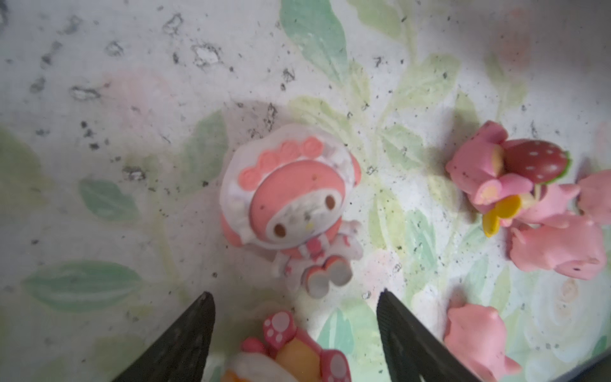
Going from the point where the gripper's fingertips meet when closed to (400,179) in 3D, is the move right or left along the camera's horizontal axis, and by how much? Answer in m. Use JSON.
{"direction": "right", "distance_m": 0.064}

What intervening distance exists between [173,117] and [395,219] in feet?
0.426

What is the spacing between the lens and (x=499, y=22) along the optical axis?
0.153 m

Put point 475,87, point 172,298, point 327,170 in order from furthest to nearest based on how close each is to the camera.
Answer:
point 475,87 → point 172,298 → point 327,170

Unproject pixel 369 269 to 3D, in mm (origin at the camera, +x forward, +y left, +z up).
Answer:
(129, -43, -48)

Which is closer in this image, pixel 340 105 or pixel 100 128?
pixel 100 128

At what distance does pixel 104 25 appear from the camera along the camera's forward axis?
0.083 meters

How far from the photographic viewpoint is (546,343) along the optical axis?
0.646 feet

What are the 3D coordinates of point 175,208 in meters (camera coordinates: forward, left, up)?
(0.094, 0.054, -0.010)

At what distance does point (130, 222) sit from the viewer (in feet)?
0.293

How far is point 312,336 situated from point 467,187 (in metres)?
0.120

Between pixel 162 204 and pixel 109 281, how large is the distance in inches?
1.39

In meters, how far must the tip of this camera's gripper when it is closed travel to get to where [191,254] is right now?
0.052

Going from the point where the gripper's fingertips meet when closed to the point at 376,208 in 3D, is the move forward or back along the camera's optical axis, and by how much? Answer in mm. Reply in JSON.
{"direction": "forward", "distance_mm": 34}

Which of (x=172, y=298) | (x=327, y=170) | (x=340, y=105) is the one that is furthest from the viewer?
(x=340, y=105)

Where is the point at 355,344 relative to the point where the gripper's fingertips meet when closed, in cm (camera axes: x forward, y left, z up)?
(3.5, -3.5, -4.0)

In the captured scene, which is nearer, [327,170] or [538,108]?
[327,170]

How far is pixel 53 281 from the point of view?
0.082 meters

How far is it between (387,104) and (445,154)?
0.056 metres

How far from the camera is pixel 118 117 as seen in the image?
86mm

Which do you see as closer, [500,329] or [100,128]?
[100,128]

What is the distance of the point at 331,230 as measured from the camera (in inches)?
3.20

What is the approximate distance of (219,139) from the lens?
3.87 inches

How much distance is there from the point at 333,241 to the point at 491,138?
0.383 ft

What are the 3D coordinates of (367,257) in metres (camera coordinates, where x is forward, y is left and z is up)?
(0.128, -0.042, -0.041)

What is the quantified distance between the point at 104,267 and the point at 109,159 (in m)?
0.041

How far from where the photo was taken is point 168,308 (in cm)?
9.6
